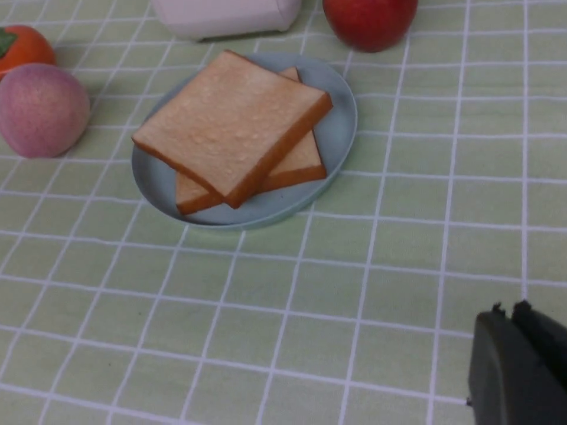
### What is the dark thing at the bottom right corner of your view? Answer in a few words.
Part of your gripper

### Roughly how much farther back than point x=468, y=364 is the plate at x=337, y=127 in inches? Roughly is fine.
~5 inches

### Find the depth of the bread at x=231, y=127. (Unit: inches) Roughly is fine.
~16 inches

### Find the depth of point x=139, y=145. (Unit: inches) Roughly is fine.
~17 inches

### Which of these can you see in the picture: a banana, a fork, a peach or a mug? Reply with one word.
Peach

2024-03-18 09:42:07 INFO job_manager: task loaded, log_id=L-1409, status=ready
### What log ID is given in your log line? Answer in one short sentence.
The log ID is L-1409.

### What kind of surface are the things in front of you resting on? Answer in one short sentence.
They are resting on a pale green surface with a grid of white lines.

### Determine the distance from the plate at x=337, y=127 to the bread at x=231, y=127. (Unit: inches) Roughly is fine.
~3 inches

